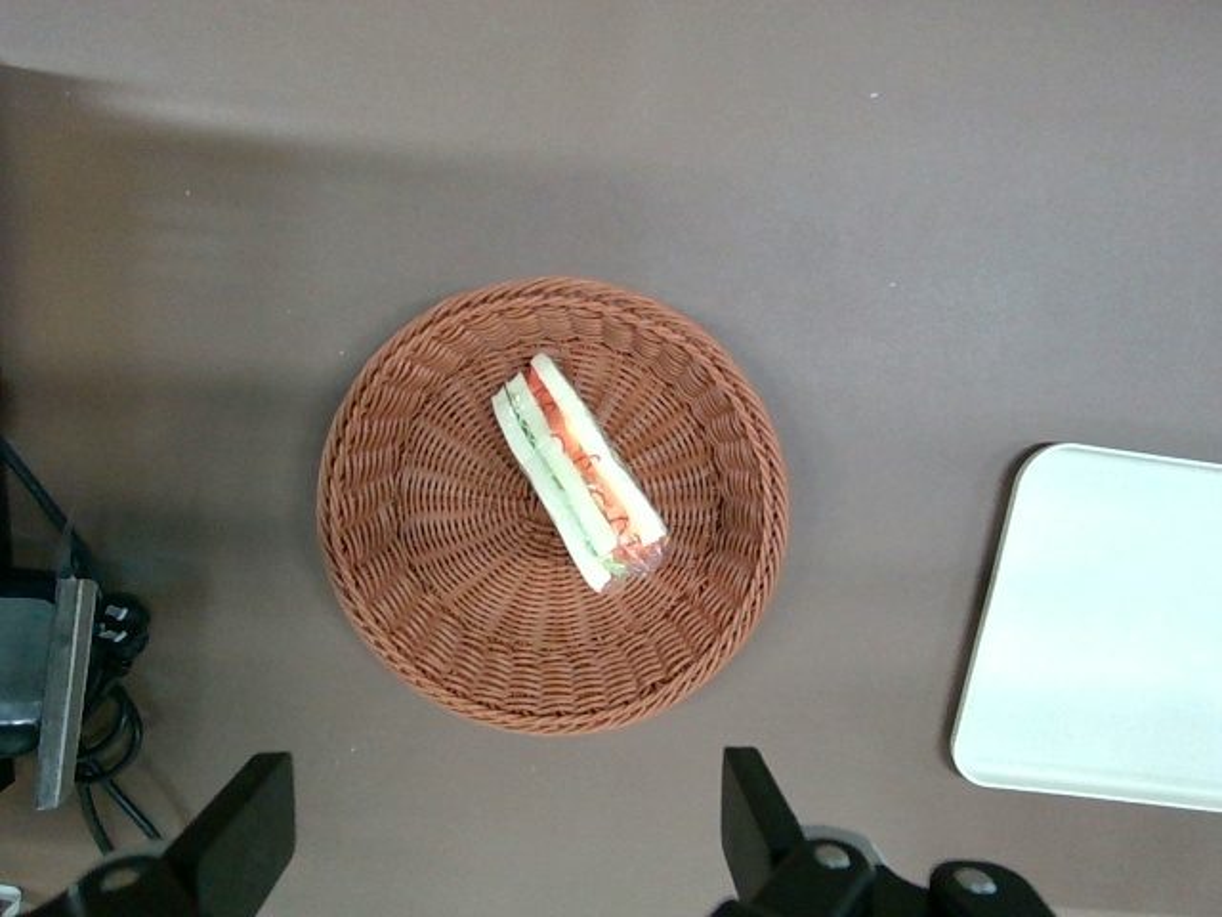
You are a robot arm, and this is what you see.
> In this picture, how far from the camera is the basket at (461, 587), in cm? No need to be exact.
Approximately 51cm.
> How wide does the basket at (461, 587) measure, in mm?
Maybe 294mm.
